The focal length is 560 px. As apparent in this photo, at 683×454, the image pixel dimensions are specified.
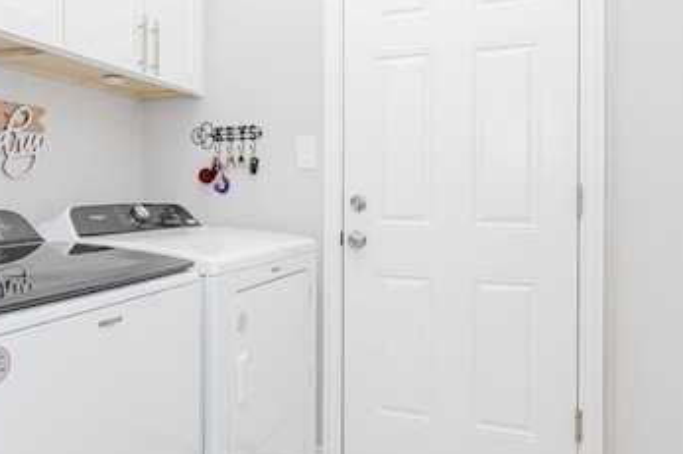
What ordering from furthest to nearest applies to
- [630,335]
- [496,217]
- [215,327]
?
1. [496,217]
2. [630,335]
3. [215,327]

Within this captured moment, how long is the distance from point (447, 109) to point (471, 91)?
0.10m

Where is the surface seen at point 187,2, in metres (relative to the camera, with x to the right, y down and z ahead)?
(-0.64, -0.93, 2.23)

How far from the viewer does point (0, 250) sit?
1490mm

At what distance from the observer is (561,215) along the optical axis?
207cm

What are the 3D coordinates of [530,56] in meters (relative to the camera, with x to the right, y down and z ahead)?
(0.67, -0.62, 2.06)

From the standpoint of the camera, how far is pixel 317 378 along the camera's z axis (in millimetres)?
2356

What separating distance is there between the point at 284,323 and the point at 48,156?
1062mm

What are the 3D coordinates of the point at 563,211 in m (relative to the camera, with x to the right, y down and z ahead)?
(0.77, -0.06, 2.07)

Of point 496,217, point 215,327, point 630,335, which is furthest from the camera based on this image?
point 496,217

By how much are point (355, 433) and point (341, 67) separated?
4.83 ft

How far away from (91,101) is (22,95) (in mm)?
355

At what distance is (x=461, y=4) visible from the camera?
2116 mm

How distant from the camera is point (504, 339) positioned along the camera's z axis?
2.15 metres

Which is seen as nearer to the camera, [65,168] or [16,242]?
[16,242]

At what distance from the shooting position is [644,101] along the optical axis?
160 cm

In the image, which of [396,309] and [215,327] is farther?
[396,309]

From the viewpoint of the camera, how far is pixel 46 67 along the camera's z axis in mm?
1853

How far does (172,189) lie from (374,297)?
1024 mm

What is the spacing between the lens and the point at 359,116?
2.26 meters

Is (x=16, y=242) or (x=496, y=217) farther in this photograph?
(x=496, y=217)

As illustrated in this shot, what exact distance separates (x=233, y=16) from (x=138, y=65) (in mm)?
610

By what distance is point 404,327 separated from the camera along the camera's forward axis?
2.26m
